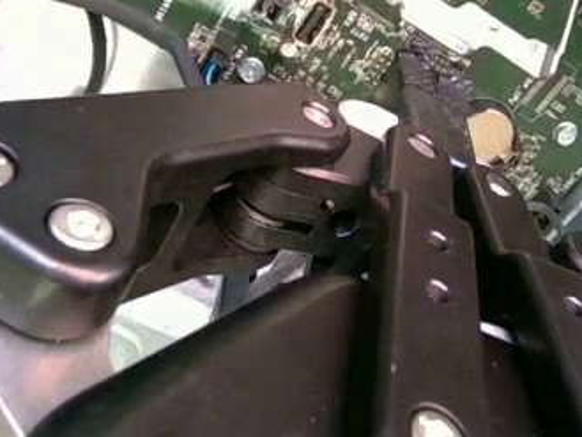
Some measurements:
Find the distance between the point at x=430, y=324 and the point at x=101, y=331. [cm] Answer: 3.5 centimeters
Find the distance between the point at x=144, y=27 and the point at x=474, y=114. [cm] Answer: 9.9 centimeters
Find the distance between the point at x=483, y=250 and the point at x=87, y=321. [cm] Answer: 6.2 centimeters
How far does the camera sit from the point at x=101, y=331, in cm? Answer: 7.8 centimeters
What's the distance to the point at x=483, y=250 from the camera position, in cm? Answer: 10.9 centimeters
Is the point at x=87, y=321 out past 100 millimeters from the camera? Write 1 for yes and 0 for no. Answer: 0
